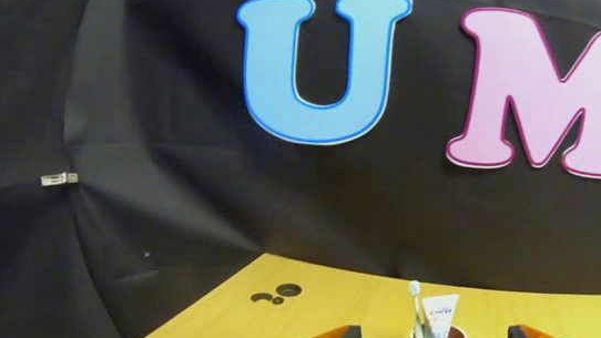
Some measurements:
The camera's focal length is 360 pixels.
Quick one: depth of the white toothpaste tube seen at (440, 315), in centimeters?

~39.0 cm

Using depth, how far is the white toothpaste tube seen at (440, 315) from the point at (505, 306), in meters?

~0.335 m

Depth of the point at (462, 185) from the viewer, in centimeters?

~59.2 cm

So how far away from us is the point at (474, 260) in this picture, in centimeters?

~65.1 cm

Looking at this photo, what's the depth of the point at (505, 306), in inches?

~23.5 in

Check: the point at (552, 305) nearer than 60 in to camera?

Yes

